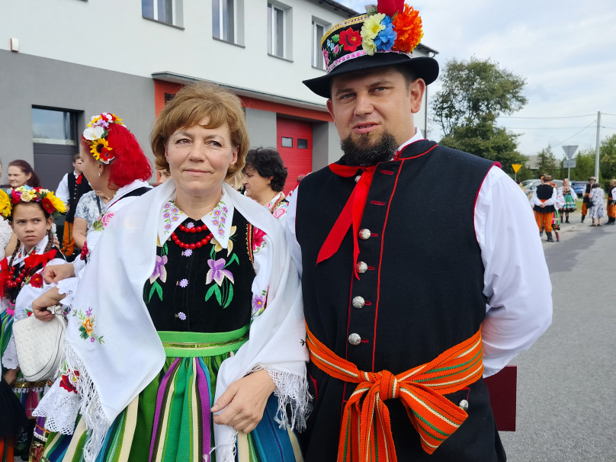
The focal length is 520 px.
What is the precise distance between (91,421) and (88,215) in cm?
281

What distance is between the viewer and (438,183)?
1.64 m

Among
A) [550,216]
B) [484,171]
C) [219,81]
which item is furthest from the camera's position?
[550,216]

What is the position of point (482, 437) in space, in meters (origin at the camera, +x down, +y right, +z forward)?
(0.64, 0.54, 1.65)

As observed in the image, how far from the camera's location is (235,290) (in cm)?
182

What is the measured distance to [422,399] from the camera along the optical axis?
1.52 meters

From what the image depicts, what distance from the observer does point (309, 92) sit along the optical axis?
15.0m

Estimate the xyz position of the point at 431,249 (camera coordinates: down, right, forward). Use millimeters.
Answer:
(56, 366, 1579)

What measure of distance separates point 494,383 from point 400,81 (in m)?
1.16

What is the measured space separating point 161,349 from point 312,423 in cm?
57

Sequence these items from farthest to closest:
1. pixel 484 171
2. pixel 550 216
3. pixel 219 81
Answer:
pixel 550 216, pixel 219 81, pixel 484 171

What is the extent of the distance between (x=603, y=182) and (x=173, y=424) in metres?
55.3

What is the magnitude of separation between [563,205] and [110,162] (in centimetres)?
1735

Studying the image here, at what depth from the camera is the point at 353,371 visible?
5.32ft

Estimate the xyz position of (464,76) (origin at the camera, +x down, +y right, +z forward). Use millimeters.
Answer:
(-10456, 10576, 35956)

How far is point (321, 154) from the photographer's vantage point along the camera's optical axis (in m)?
16.2

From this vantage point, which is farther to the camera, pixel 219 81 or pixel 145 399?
pixel 219 81

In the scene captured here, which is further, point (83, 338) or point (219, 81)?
point (219, 81)

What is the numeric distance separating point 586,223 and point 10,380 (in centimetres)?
2084

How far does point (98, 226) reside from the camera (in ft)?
6.73

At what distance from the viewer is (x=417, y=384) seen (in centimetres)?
156

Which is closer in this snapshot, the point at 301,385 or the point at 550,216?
the point at 301,385

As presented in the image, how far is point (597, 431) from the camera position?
11.7ft
